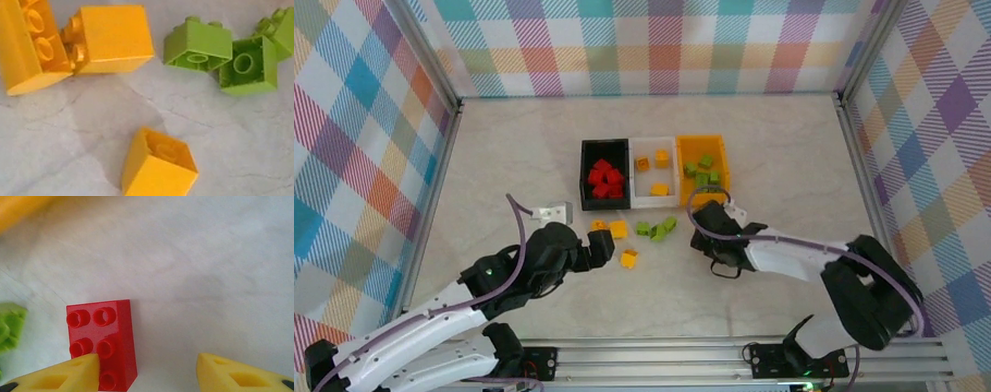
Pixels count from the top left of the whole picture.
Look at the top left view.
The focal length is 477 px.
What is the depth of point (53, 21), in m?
0.262
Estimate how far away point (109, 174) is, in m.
0.266
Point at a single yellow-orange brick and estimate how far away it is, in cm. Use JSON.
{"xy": [160, 171], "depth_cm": 25.2}
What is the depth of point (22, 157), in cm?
25.0
